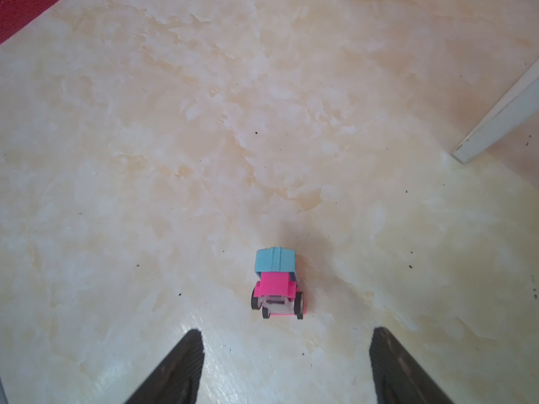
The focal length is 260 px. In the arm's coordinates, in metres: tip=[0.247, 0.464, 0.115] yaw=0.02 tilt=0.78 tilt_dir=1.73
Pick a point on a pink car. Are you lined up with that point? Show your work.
Pink car: at (276, 294)
Where the gripper would land if lowered straight down: (298, 317)
Offset right in the picture ≈ -0.012 m
Offset up in the picture ≈ 0.013 m
Picture right, in the arm's axes = (cos(yaw), sin(yaw)) = (cos(0.02), sin(0.02)) = (1.000, 0.020)
Picture up, in the arm's axes = (-sin(yaw), cos(yaw)) = (-0.020, 1.000)
Move = offset right × picture right + offset up × picture up = -0.012 × (1.000, 0.020) + 0.013 × (-0.020, 1.000) = (-0.012, 0.013) m
New position = tip + move = (0.247, 0.464) + (-0.012, 0.013) = (0.235, 0.477) m
Distance to move = √((-0.012)² + 0.013²) = 0.018 m
Lined up (within 0.02 m)? 0.018 < 0.02, so yes
